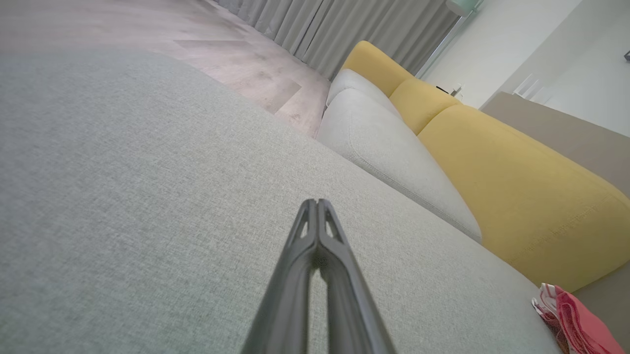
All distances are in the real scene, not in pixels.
straight-line distance pixel (511, 271) to pixel (461, 245)	218 millimeters
the long yellow backrest located at (517, 186) range from camera	792 millimeters
line length pixel (276, 158) to the long yellow backrest located at (517, 186)	890 millimeters
depth at pixel (363, 143)	697 millimeters
pixel (402, 163) z-depth	710 millimeters
closest to lens, pixel (427, 159) or pixel (276, 158)	Pixel (276, 158)
camera-to-pixel (470, 108) distance	1373 millimeters
